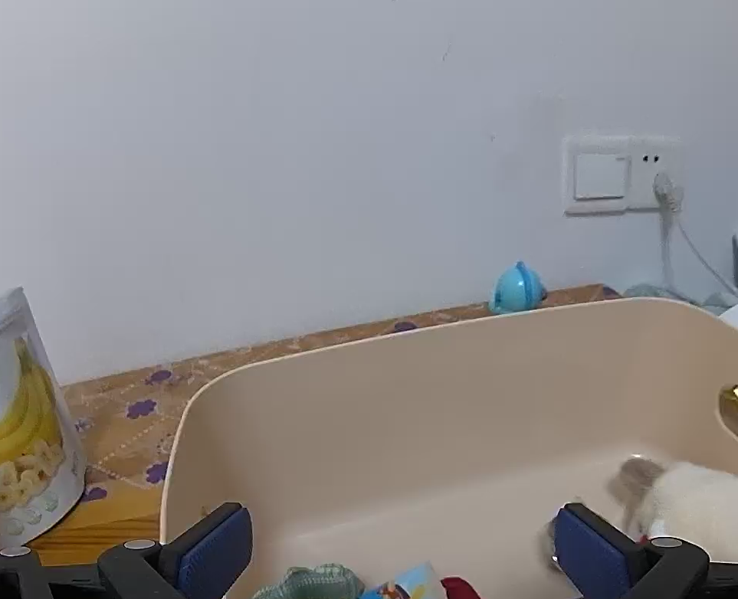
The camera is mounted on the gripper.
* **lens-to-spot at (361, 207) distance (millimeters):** 552
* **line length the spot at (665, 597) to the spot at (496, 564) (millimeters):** 235
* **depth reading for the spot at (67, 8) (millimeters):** 412
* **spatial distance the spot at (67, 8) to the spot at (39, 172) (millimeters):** 154
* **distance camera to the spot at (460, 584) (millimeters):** 254
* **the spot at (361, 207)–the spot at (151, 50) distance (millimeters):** 252
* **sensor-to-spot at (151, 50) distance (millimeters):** 449
